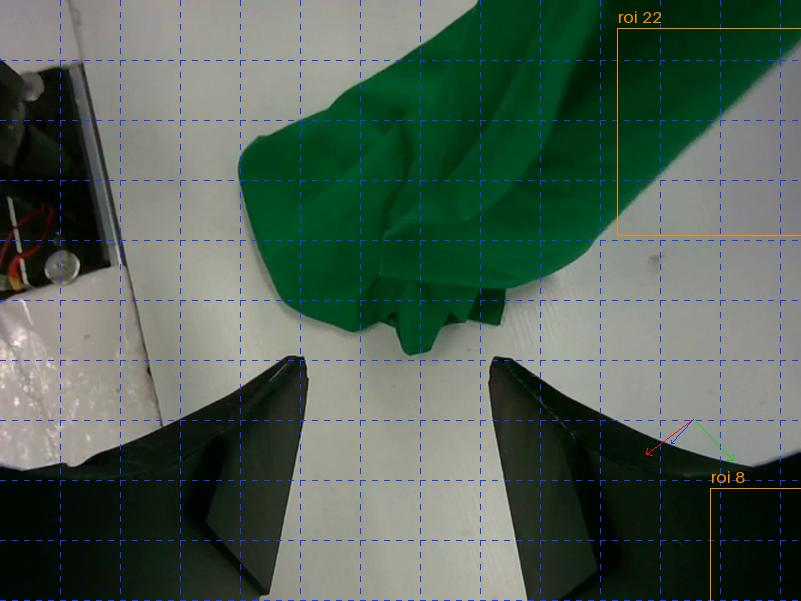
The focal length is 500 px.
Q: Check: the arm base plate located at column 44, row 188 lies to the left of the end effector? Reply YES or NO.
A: YES.
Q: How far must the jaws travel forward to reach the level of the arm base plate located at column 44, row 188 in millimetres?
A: 259mm.
